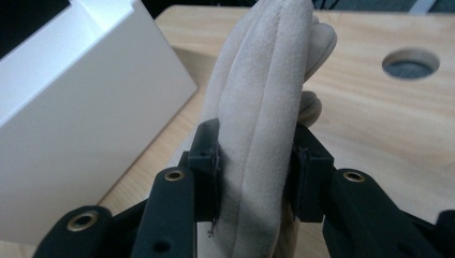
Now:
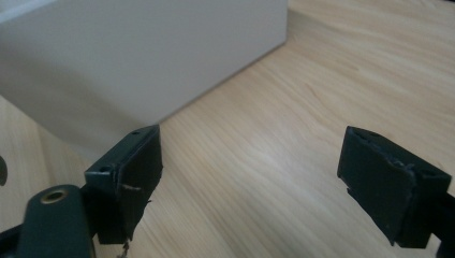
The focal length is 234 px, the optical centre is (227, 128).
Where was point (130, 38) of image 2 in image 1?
[45, 150]
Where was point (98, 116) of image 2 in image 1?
[45, 213]
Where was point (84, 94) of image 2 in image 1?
[24, 203]
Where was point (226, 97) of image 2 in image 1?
[155, 156]
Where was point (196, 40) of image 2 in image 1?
[107, 126]
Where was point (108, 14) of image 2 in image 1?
[18, 144]
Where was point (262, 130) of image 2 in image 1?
hidden
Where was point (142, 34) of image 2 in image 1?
[55, 144]
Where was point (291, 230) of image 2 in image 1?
out of view
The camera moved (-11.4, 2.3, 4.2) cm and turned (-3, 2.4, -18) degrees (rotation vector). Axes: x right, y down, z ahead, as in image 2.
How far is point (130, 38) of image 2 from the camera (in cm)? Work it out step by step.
Same point in image 1: (45, 150)
Lens distortion: small
Corrected for the turn = (45, 150) rotated by (3, -2.4, 18) degrees = (32, 77)
Disparity in x = 32 - 130 = -98 px
Pixels from centre = 32 - 227 = -195 px
Depth = (focal length · move right - pixels from centre · move ahead) / disparity = (234 · (-11.4) - (-195) · 4.2) / (-98) = (-2667.6 - (-819)) / (-98) = -1848.6 / (-98) = 18.9 cm
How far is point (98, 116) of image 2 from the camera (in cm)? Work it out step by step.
Same point in image 1: (45, 213)
Lens distortion: small
Corrected for the turn = (45, 213) rotated by (3, -2.4, 18) degrees = (15, 139)
Disparity in x = 15 - 98 = -83 px
Pixels from centre = 15 - 227 = -212 px
Depth = (focal length · move right - pixels from centre · move ahead) / disparity = (234 · (-11.4) - (-212) · 4.2) / (-83) = (-2667.6 - (-890.4)) / (-83) = -1777.2 / (-83) = 21.4 cm
